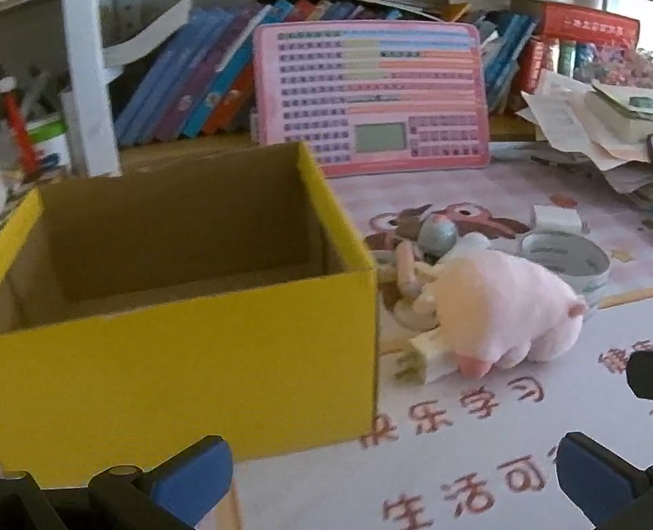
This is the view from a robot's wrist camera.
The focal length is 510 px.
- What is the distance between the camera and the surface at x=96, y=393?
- 23.4 cm
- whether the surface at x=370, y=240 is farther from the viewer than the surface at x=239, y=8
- nope
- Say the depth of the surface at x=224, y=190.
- 41.8 cm
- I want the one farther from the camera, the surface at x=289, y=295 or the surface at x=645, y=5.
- the surface at x=645, y=5
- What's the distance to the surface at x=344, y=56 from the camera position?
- 64.6 cm
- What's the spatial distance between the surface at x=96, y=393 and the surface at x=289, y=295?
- 11.3 cm
